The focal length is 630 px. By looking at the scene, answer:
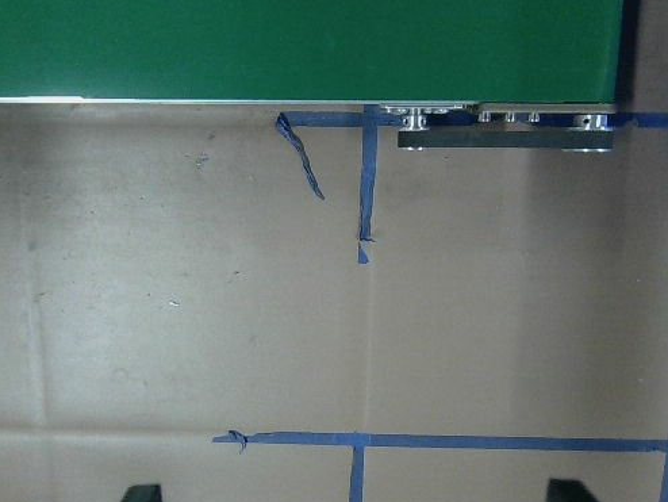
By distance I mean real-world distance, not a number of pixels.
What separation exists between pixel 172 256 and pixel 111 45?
15.6 cm

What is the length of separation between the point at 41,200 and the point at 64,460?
8.12 inches

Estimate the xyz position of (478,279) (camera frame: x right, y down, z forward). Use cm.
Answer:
(10.4, 2.1, 46.3)

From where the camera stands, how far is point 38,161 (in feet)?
1.449

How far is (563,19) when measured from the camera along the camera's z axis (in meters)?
0.363

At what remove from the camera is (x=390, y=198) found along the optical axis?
0.451 metres

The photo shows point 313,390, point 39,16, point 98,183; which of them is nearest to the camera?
point 39,16

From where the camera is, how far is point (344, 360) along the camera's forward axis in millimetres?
473

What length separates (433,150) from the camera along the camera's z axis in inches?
17.52

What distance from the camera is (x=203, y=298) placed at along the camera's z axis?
1.516 feet

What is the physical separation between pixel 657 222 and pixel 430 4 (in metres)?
0.232

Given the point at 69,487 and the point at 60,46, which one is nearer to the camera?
the point at 60,46

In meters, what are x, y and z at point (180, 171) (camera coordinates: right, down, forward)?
(-0.109, -0.057, 0.445)

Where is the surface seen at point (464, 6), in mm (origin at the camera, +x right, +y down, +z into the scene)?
(73, -137, 361)

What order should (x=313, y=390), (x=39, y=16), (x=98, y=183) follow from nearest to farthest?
(x=39, y=16)
(x=98, y=183)
(x=313, y=390)

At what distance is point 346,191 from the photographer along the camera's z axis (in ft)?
1.475

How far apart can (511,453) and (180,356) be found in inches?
10.46

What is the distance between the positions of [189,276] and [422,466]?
0.761 feet

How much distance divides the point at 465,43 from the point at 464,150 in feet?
0.314

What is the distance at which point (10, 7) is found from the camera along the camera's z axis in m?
0.356

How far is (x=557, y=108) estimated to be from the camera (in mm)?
365

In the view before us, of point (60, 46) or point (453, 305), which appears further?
point (453, 305)
